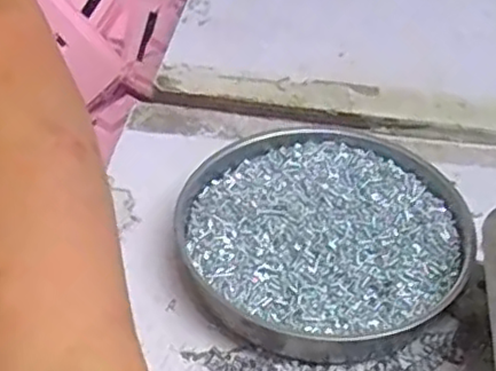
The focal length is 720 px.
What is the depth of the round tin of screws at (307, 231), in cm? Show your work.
Endpoints: (174, 243), (476, 243)
Physical size: about 14.5 cm
Size in the image = 476 - 174 = 302 px
Depth = focal length * physical size / size in the image = 720 * 14.5 / 302 = 34.6 cm
